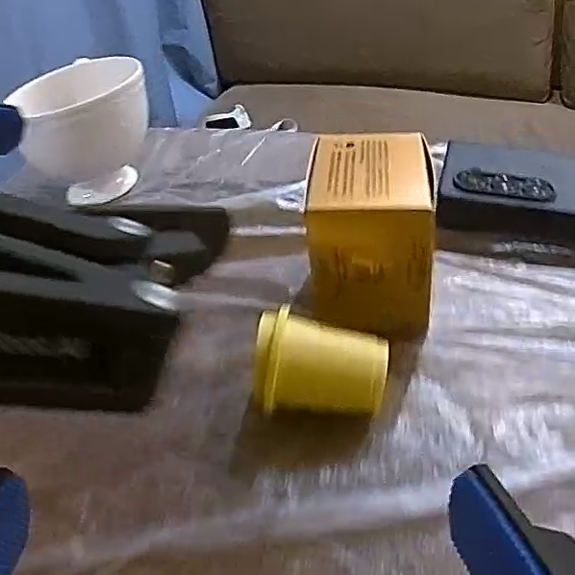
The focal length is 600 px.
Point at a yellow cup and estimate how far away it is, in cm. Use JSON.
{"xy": [312, 364], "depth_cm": 19.5}
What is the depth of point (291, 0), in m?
1.41
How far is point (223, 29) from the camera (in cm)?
153.5
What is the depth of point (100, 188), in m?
0.35
